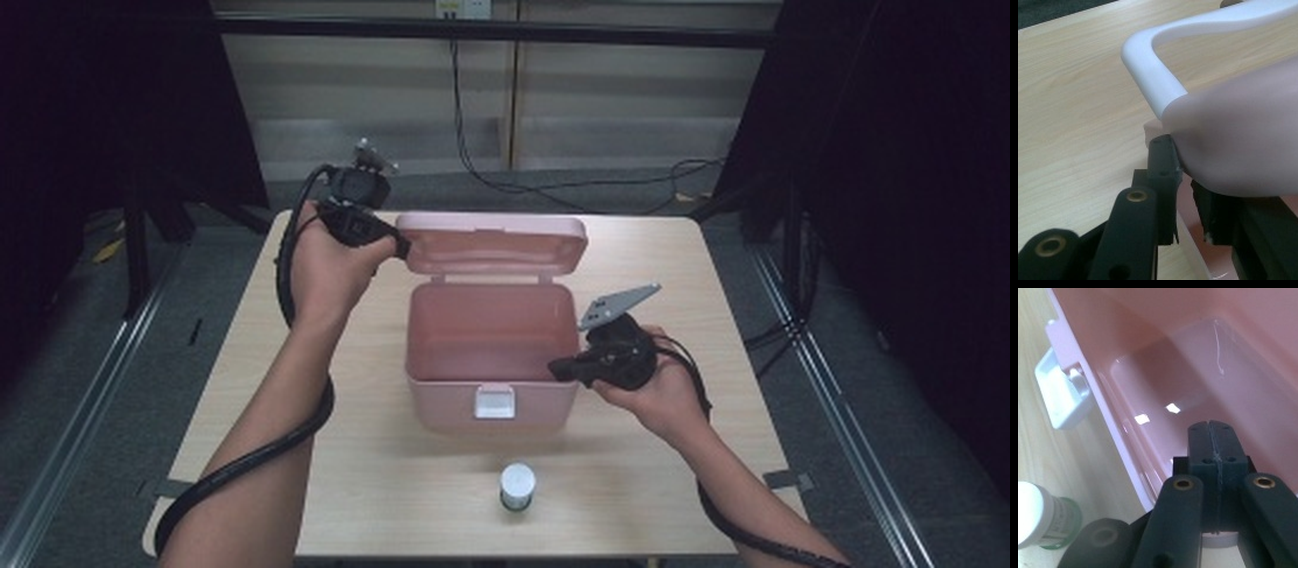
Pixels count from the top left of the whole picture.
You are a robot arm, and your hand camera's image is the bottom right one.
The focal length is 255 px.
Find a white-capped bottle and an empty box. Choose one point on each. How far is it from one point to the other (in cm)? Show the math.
White-capped bottle: at (1026, 515), depth ≈ 15.4 cm
Empty box: at (1264, 376), depth ≈ 24.5 cm
Difference across the image ≈ 20.2 cm
Depth difference = 24.5 - 15.4 = 9.1 cm
Distance = √(difference across the image² + depth difference²) = √(20.2² + 9.1²) = 22.2 cm
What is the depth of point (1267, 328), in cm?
24.2
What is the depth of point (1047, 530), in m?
0.162
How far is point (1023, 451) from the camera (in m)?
0.237
